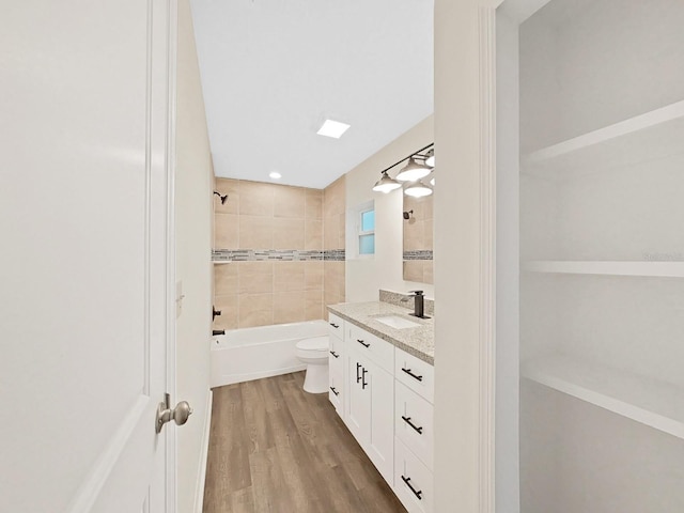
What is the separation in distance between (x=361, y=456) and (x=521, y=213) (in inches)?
73.6

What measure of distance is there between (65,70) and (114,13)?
0.20m

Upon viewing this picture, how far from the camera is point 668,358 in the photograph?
27.3 inches

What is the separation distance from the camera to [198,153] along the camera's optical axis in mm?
1603

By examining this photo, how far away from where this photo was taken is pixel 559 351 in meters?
0.90

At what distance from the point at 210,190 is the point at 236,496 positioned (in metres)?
2.32

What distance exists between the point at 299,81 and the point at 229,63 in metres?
0.40

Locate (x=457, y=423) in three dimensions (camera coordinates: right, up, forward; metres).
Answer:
(0.36, -0.52, 0.86)

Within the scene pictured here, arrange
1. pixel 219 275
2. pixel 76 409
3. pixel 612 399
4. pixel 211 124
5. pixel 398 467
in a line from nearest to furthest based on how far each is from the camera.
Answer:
pixel 76 409 → pixel 612 399 → pixel 398 467 → pixel 211 124 → pixel 219 275

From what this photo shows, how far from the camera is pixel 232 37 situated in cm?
136

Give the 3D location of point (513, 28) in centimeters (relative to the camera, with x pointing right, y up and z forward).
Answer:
(48, 63, 77)

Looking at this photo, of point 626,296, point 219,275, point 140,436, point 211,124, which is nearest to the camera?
point 140,436

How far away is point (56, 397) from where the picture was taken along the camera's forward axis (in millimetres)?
303

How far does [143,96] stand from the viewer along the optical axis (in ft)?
1.82

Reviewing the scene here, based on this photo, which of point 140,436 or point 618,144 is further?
point 618,144

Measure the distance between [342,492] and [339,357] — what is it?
0.86m

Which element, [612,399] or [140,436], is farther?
[612,399]

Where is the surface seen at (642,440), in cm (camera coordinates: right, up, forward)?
(80, -49, 73)

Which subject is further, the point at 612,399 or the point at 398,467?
the point at 398,467

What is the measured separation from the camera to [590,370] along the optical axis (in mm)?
793

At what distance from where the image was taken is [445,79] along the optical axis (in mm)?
902

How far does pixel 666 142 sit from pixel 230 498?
234 centimetres

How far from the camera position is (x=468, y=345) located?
81cm
